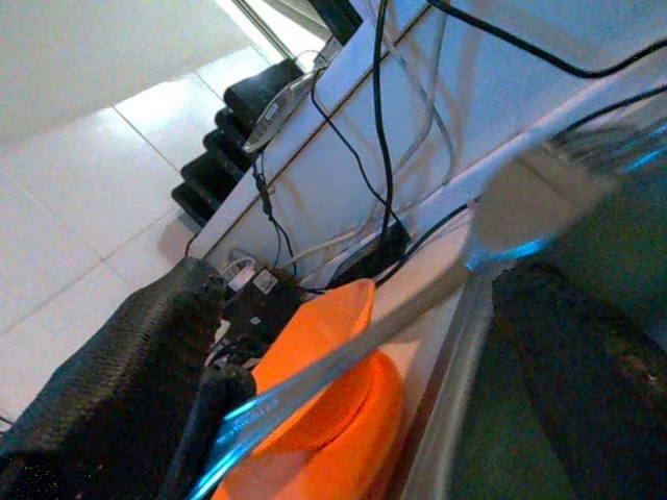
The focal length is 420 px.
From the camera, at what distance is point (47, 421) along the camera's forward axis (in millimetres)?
55

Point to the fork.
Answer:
(417,314)

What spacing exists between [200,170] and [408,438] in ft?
2.210

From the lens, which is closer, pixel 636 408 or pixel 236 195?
pixel 636 408

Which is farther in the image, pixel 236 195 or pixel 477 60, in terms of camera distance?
pixel 236 195

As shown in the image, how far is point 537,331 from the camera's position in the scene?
3.23 inches

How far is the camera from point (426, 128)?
470 mm

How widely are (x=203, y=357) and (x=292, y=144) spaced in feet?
1.691

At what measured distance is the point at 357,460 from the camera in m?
0.278

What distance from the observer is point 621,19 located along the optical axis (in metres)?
0.343

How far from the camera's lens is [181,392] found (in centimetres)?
7.2

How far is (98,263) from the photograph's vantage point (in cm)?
81.2

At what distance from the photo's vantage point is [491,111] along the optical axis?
1.443 feet

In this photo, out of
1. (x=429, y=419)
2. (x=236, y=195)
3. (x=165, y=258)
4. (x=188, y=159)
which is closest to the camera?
(x=429, y=419)

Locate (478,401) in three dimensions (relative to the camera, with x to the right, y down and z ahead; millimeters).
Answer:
(90, 99, 264)

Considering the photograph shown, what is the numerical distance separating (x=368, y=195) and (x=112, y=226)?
0.579 m

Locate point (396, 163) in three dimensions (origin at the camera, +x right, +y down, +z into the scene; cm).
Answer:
(7.3, -10.0, 51.2)

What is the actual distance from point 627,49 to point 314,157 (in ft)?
1.165
